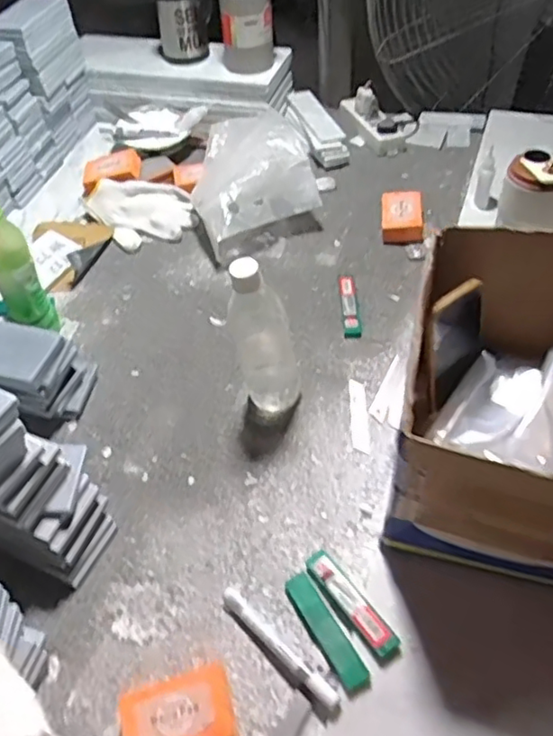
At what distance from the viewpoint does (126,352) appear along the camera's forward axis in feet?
2.755

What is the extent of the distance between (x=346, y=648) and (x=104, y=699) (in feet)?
0.747

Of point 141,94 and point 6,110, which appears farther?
point 141,94

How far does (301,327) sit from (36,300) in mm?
359

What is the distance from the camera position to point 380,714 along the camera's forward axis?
52.8 centimetres

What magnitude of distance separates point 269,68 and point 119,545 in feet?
2.962

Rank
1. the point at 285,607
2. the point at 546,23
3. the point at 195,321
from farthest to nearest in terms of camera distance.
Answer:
the point at 546,23 > the point at 195,321 > the point at 285,607

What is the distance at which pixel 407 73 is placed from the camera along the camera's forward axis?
119.2 cm

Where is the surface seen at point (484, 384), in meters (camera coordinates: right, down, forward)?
(0.231, 0.018, 0.688)

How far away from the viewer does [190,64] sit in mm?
1173

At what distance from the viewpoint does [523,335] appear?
0.717m

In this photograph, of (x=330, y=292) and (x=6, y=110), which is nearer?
(x=330, y=292)

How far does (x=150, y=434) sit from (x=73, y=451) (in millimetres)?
129

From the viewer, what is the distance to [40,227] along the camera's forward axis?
3.313 ft

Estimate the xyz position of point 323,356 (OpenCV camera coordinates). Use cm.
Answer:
(6.2, -1.5, 80.2)

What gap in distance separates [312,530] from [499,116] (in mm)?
852

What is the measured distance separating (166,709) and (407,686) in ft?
0.689

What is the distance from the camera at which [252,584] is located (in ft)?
2.040

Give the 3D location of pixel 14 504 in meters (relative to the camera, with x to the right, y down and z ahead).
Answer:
(-0.245, 0.127, 0.568)

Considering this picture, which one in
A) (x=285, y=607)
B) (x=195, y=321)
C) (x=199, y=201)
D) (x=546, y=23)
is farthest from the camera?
(x=546, y=23)

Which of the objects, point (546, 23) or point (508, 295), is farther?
point (546, 23)

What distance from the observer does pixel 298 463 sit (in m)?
0.707

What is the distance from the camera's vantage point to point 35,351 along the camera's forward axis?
728mm
